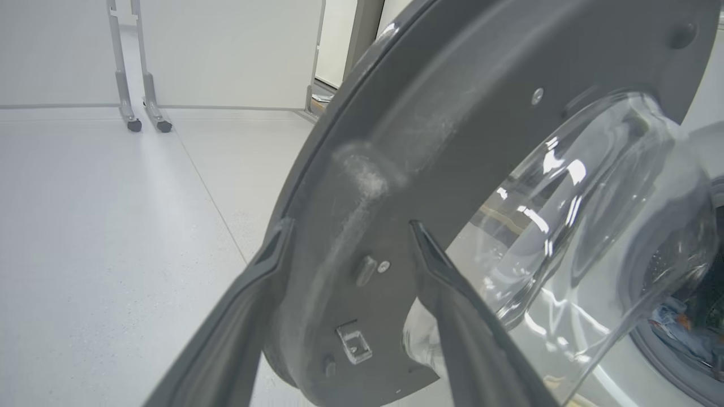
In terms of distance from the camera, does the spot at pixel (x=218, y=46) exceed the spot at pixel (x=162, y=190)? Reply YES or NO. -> YES
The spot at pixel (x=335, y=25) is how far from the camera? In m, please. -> 1.51 m
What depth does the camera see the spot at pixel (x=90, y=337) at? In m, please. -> 0.49 m
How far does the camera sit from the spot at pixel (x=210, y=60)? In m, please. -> 1.25 m
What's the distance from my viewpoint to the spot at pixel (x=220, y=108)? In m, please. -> 1.40 m
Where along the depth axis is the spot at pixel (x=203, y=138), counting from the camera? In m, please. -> 1.23 m
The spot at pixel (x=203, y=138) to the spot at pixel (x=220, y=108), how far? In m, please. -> 0.26 m
